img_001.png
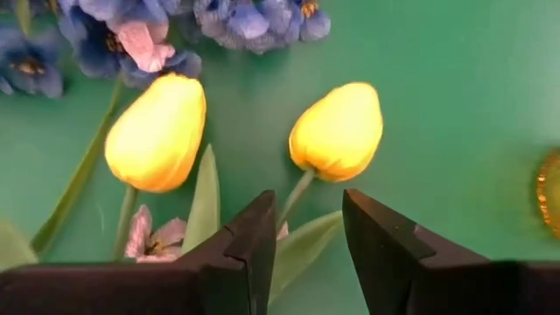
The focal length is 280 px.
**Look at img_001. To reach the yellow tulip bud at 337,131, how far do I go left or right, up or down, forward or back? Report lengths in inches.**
0.5 inches to the right, then 0.9 inches up, then 0.8 inches forward

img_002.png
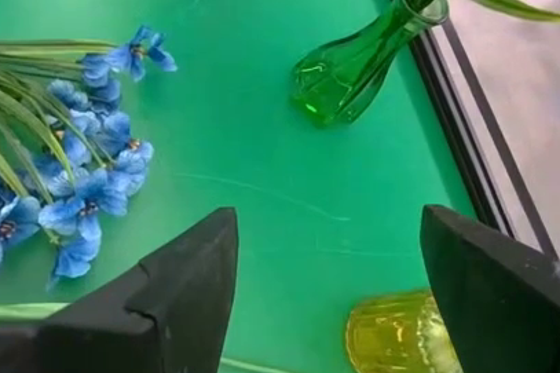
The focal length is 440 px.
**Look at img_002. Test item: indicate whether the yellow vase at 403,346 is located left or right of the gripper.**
Right

